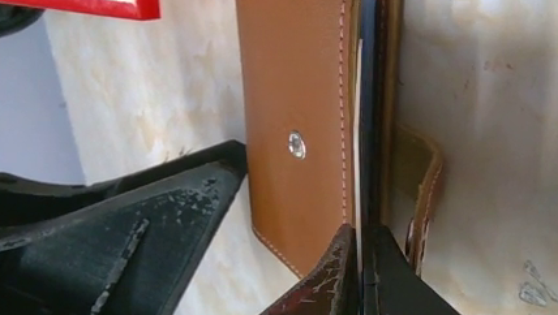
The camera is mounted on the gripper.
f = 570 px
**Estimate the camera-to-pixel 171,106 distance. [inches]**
About 13.5 inches

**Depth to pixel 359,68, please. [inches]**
About 5.4 inches

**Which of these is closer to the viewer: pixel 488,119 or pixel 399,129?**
Pixel 488,119

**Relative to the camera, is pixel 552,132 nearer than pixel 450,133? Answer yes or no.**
Yes

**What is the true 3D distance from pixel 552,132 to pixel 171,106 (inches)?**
About 10.3 inches

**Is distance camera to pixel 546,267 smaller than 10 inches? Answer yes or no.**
Yes

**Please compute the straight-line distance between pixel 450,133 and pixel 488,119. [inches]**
About 0.6 inches

